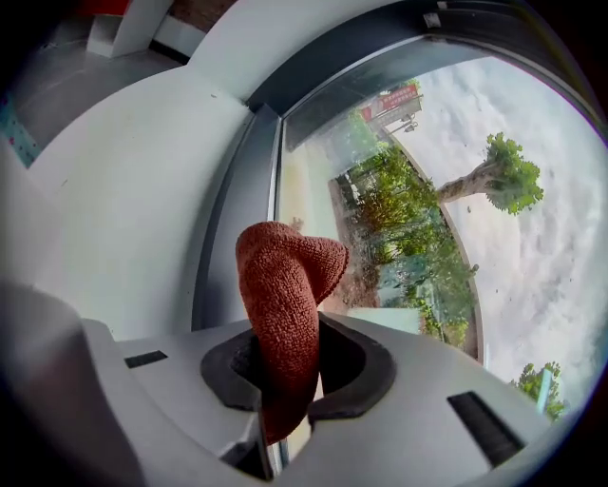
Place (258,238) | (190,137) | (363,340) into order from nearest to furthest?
(363,340), (258,238), (190,137)

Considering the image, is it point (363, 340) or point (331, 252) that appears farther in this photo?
point (331, 252)

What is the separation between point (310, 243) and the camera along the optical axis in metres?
0.09

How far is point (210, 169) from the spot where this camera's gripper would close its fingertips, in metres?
0.26

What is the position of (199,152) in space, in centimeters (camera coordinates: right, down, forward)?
(-18.7, -16.0, 20.3)

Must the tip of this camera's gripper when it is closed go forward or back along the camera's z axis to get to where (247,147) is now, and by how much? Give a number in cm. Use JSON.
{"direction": "forward", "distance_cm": 12.1}

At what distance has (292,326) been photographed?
69 mm

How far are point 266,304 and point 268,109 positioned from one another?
1.701ft

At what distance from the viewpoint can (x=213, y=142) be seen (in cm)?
23.1

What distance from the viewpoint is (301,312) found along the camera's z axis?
0.240ft

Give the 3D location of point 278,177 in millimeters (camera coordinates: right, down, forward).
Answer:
(-47, -123, 260)

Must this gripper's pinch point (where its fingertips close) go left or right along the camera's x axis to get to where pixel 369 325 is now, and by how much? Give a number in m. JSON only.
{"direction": "right", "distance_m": 0.046}

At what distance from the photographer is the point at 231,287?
0.14m

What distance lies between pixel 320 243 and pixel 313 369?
78 millimetres

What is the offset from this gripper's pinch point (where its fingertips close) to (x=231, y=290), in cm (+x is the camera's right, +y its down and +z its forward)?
(-6.9, -0.1, 3.3)

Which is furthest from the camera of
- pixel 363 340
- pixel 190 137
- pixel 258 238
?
pixel 190 137

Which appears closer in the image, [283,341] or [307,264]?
[283,341]

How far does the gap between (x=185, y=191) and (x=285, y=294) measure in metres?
0.22

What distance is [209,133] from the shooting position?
0.23 metres

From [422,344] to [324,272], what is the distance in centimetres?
6.8

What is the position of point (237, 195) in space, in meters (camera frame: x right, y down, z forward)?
(-0.092, -0.064, 0.184)

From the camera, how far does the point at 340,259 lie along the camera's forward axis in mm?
95

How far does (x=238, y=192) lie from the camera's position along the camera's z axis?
188mm

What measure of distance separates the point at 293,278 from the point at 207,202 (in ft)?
0.67

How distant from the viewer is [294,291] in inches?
2.94

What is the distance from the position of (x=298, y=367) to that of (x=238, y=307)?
0.10 meters
